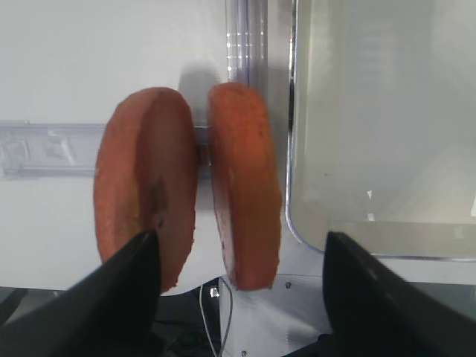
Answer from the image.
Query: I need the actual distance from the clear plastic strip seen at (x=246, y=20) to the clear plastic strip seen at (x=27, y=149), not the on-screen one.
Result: approx. 16.1 cm
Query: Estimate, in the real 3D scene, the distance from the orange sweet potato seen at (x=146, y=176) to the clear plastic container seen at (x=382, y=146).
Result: approx. 14.0 cm
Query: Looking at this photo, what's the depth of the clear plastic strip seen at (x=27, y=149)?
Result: approx. 23.6 cm
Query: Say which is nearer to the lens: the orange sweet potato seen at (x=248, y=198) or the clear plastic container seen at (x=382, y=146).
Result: the orange sweet potato
